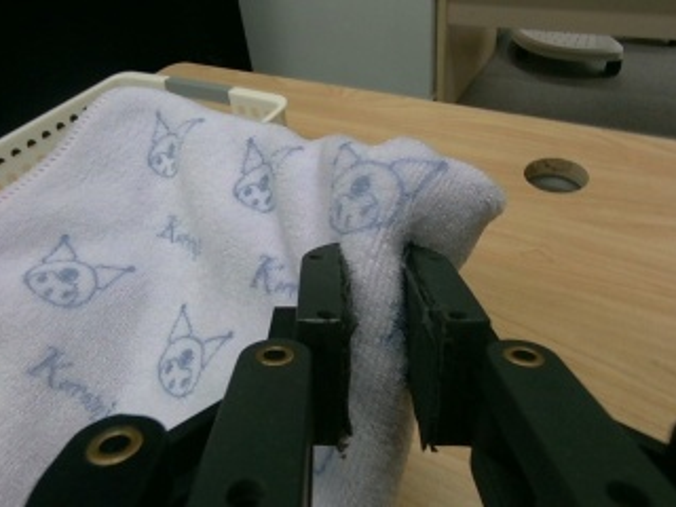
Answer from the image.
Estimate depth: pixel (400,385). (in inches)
3.5 inches.
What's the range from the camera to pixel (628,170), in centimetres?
37.3 centimetres.
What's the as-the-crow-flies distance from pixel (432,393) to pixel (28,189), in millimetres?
152 millimetres.
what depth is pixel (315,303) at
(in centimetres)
7.8 centimetres.
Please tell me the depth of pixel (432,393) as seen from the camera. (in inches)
3.0 inches.
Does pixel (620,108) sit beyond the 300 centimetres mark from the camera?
No.
